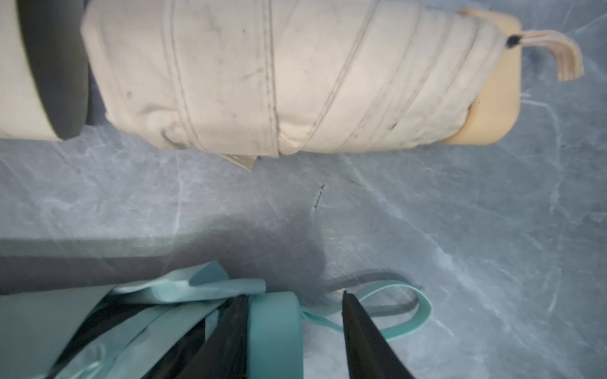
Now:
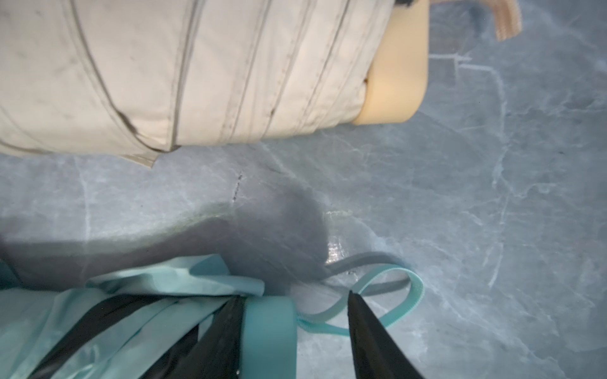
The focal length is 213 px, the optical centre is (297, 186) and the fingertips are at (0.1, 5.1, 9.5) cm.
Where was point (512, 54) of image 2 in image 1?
[565, 94]
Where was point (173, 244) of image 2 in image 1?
[253, 247]
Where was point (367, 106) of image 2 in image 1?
[466, 127]
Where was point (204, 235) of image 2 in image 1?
[283, 240]
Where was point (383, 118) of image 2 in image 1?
[473, 140]
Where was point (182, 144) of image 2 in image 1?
[304, 149]
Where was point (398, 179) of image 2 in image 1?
[464, 199]
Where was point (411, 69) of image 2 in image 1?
[506, 100]
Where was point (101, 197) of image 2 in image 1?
[194, 196]
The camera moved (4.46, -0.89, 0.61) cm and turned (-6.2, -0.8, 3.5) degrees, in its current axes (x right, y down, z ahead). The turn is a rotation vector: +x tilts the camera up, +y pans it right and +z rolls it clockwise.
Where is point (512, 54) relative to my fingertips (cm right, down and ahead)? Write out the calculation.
Match in image 1: (565, 94)
Lens distortion: small
Without the rotation = (565, 94) rotated by (6.2, 0.8, -3.5) degrees = (582, 45)
Disparity in x = 582 - 512 = 70 px
Pixels from centre = 582 - 297 = 285 px
Depth = (focal length * move right - pixels from centre * move ahead) / disparity = (213 * 4.46 - 285 * 0.61) / 70 = (949.98 - 173.85) / 70 = 776.13 / 70 = 11.1 cm
Right of the camera: about 11.3 cm
Down from the camera: about -6.4 cm
From the fingertips = (right, down, depth) - fingertips = (11.3, -6.4, 11.1) - (0.1, 5.1, 9.5) = (11.2, -11.5, 1.6) cm
Would closing now pinch that exact spot? no
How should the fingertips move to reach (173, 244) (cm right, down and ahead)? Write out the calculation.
Match in image 1: (253, 247)
Lens distortion: small
Without the rotation = (253, 247) rotated by (6.2, 0.8, -3.5) degrees = (260, 225)
Disparity in x = 260 - 173 = 87 px
Pixels from centre = 260 - 297 = -37 px
Depth = (focal length * move right - pixels from centre * move ahead) / disparity = (213 * 4.46 - (-37) * 0.61) / 87 = (949.98 - (-22.57)) / 87 = 972.55 / 87 = 11.2 cm
Right of the camera: about -6.5 cm
Down from the camera: about 2.9 cm
From the fingertips = (right, down, depth) - fingertips = (-6.5, 2.9, 11.2) - (0.1, 5.1, 9.5) = (-6.6, -2.2, 1.7) cm
Would closing now pinch that exact spot? no
